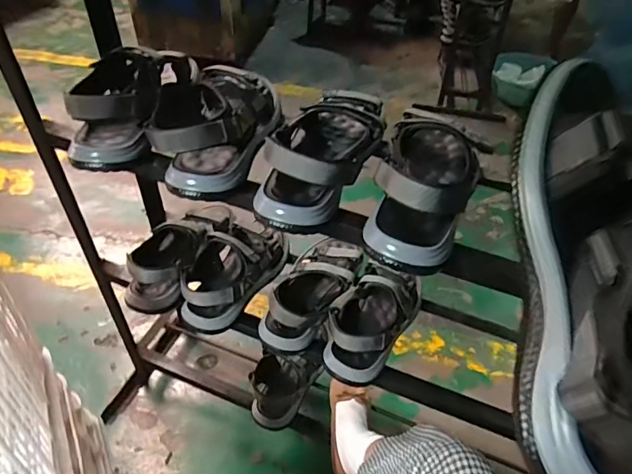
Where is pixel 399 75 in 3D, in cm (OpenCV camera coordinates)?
(45.8, -88.9, 247.9)

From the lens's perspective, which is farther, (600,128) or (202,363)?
(202,363)

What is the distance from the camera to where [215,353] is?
1167 millimetres

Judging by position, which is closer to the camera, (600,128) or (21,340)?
(600,128)

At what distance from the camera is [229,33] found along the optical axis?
216.6 centimetres

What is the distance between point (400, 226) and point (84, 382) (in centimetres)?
98.6

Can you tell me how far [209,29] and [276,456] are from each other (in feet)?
6.696

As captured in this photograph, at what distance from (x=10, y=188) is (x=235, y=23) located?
126.1 centimetres

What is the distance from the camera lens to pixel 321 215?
508mm

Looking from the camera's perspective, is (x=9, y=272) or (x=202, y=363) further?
(x=9, y=272)

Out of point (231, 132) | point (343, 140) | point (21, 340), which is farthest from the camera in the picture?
point (21, 340)

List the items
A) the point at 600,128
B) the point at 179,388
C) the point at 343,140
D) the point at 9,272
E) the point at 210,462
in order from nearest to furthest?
the point at 600,128, the point at 343,140, the point at 210,462, the point at 179,388, the point at 9,272

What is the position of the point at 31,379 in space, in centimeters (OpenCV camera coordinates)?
(-44.0, 22.1, 69.8)

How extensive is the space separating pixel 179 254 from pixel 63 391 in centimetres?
33.7

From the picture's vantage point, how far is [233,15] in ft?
7.063

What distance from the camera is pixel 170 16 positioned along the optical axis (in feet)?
6.966

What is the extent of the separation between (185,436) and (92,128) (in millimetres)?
736

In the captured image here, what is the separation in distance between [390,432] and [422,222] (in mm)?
648

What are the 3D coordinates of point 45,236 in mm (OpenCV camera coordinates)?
(-875, -1, 1456)

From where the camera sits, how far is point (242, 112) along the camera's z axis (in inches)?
22.14

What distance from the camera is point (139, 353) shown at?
104.4cm

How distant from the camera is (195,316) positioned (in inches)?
29.36

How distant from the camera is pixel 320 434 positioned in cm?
94.7
